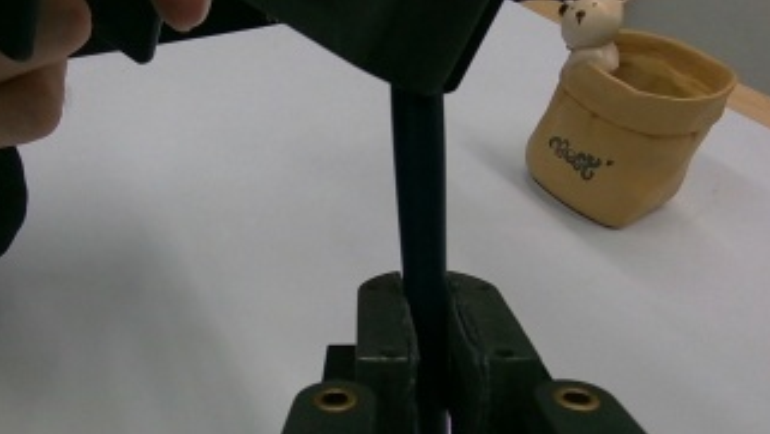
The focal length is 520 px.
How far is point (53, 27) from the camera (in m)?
0.132
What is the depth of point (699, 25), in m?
1.251
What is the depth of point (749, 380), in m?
0.218
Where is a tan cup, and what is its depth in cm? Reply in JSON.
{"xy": [627, 121], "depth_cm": 24.3}
